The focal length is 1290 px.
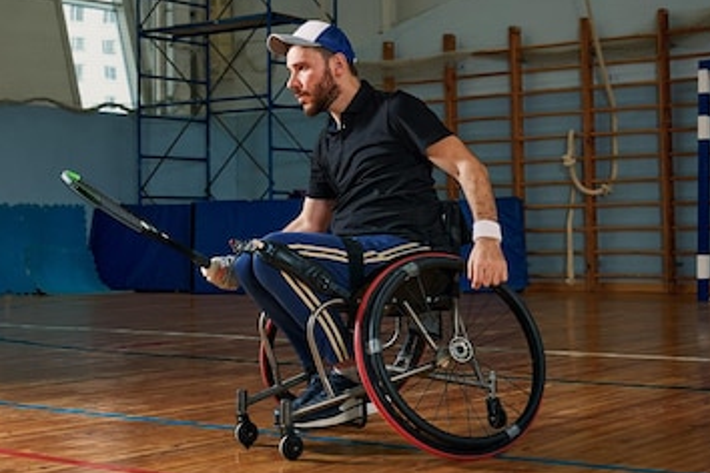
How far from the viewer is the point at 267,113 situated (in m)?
13.7

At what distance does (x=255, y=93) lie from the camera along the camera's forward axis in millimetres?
14748

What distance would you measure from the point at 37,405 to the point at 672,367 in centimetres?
254

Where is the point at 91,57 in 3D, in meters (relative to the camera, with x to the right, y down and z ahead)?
(-2.95, -2.01, 14.39)

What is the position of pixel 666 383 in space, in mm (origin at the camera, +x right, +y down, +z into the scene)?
(1130, 534, 4710)

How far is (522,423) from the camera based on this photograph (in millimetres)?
3179

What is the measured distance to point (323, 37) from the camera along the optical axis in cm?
329

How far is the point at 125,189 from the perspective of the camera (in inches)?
565

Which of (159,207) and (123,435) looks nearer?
(123,435)

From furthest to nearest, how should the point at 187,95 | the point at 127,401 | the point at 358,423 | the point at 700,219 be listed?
1. the point at 187,95
2. the point at 700,219
3. the point at 127,401
4. the point at 358,423

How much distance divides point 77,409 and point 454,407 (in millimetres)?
1225

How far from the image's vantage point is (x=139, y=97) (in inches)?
546

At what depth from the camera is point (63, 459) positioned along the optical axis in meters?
3.24

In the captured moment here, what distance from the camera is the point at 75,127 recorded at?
45.2 feet

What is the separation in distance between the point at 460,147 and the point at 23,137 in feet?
35.2

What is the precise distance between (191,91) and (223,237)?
3.25 meters

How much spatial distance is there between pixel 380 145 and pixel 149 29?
11187mm

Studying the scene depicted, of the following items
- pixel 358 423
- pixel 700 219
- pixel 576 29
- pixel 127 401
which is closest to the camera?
pixel 358 423

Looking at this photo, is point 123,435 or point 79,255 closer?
point 123,435

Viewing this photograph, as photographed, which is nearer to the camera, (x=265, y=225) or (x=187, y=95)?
(x=265, y=225)

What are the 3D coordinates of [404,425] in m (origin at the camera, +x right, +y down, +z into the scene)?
(0.11, 0.43, 2.93)

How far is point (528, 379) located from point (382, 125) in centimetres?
170

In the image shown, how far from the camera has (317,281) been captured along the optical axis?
121 inches
